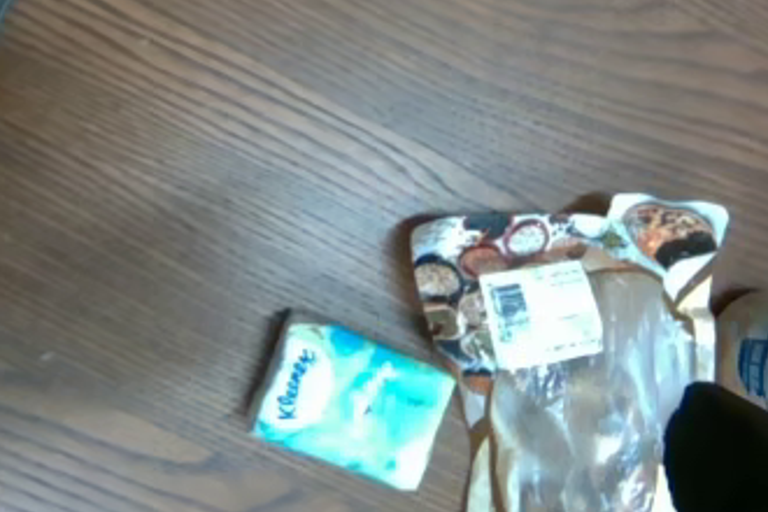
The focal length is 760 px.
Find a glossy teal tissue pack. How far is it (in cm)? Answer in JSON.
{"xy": [352, 401], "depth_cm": 31.0}
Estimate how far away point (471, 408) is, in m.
0.343
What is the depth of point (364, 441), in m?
0.310
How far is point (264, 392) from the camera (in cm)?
30.8
